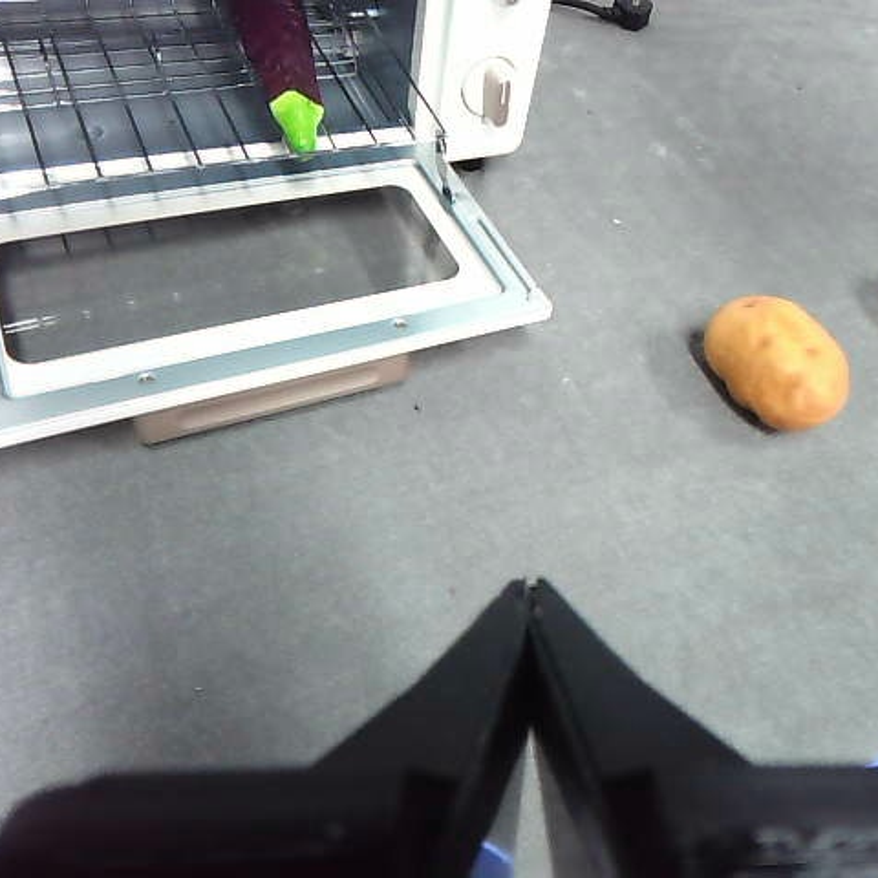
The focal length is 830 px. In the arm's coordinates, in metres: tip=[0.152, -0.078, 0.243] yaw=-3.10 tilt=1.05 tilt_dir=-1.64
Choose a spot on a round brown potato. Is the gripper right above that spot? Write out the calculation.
Round brown potato: at (780, 364)
Spot straight below the gripper: below the picture
Gap right in the picture ≈ 0.175 m
Gap up in the picture ≈ 0.263 m
Picture right, in the arm's axes = (cos(yaw), sin(yaw)) = (cos(-3.10), sin(-3.10)) = (-0.999, -0.042)
Picture up, in the arm's axes = (-sin(yaw), cos(yaw)) = (0.042, -0.999)
Move = gap right × picture right + gap up × picture up = 0.175 × (-0.999, -0.042) + 0.263 × (0.042, -0.999) = (-0.164, -0.270) m
Goal = tip + move = (0.152, -0.078) + (-0.164, -0.270) = (-0.012, -0.348) m
Length of the move = √((-0.164)² + (-0.270)²) = 0.316 m
Lined up (within 0.02 m)? 0.316 ≥ 0.02, so no
